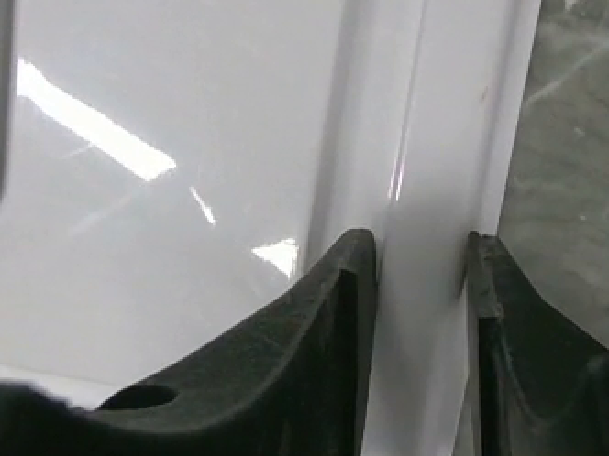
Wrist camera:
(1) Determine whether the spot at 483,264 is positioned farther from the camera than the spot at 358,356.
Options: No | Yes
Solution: No
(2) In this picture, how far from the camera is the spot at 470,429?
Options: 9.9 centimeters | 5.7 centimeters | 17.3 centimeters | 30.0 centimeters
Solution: 17.3 centimeters
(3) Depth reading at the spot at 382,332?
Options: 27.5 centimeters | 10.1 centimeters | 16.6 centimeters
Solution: 16.6 centimeters
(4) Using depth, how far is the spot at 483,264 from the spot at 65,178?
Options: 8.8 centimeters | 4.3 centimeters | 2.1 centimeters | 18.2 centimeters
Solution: 8.8 centimeters
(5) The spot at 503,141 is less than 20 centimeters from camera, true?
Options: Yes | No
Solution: Yes
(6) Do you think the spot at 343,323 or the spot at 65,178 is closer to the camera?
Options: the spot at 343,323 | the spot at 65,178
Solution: the spot at 343,323
